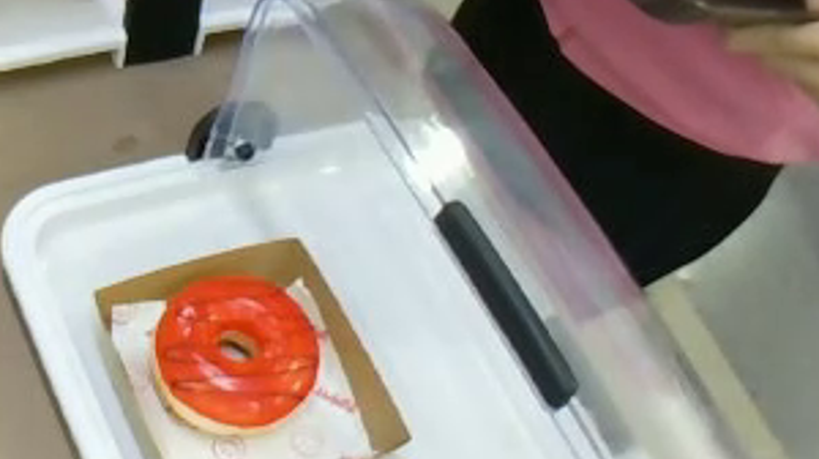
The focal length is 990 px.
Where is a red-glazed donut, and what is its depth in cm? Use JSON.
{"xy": [236, 348], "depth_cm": 53.1}
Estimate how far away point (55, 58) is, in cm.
62.3
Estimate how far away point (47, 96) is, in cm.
63.3
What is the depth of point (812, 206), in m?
2.228
